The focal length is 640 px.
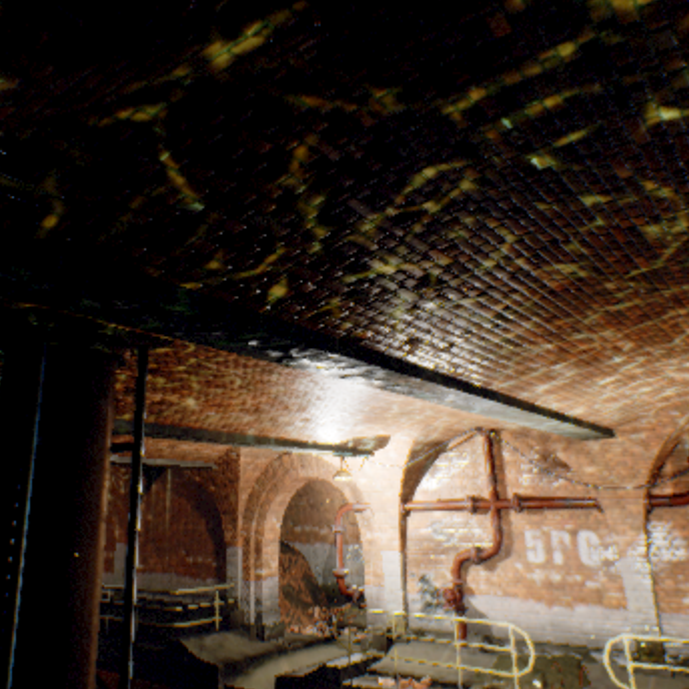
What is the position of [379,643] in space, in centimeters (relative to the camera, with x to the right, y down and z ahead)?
(65, 639, 1447)

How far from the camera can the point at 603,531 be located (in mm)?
12973

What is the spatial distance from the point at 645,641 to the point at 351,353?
32.4 feet

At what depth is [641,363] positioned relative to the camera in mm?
8013

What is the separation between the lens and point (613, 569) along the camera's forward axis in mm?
12775

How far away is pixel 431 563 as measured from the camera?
48.4 ft

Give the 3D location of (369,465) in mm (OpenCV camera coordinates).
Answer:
(482, 2715, 15062)

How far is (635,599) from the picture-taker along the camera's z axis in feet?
40.5

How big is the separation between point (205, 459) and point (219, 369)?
32.1 ft

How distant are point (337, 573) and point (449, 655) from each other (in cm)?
315

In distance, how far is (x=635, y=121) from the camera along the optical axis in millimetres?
3015

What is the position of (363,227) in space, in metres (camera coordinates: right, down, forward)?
(0.09, -0.70, 3.73)

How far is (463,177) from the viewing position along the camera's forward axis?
340 centimetres

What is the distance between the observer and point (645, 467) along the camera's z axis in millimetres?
12191

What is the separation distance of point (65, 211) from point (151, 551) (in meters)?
19.0

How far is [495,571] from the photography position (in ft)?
45.8
